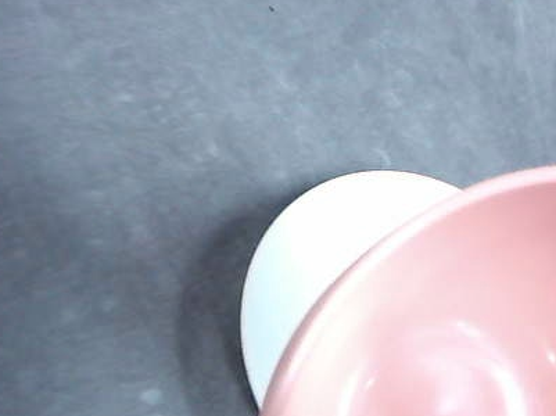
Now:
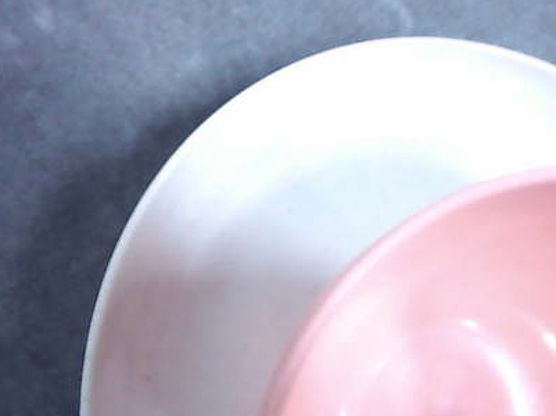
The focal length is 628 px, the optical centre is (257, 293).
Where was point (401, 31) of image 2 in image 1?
[384, 166]
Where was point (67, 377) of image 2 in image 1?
[221, 314]
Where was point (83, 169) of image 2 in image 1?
[230, 221]
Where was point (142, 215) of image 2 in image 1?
[265, 240]
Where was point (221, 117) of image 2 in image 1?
[300, 201]
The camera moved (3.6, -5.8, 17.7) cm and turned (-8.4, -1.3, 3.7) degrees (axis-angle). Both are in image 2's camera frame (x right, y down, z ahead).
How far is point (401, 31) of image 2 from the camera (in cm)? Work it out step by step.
Same point in image 1: (384, 166)
Lens distortion: small
Without the rotation = (384, 166) rotated by (8.4, 1.3, -3.7) degrees = (393, 57)
Disparity in y = 57 - 31 = 26 px
Pixels from centre = 57 - 293 = -236 px
Depth = (focal length * move down - pixels from centre * move ahead) / disparity = (628 * (-5.8) - (-236) * 17.7) / 26 = (-3642.4 - (-4177.2)) / 26 = 534.8 / 26 = 20.6 cm
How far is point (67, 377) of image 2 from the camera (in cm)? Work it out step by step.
Same point in image 1: (221, 314)
Lens distortion: small
Without the rotation = (221, 314) rotated by (8.4, 1.3, -3.7) degrees = (234, 224)
Disparity in x = 234 - 67 = 167 px
Pixels from centre = 234 - 257 = -23 px
Depth = (focal length * move right - pixels from centre * move ahead) / disparity = (628 * 3.6 - (-23) * 17.7) / 167 = (2260.8 - (-407.1)) / 167 = 2667.9 / 167 = 16.0 cm
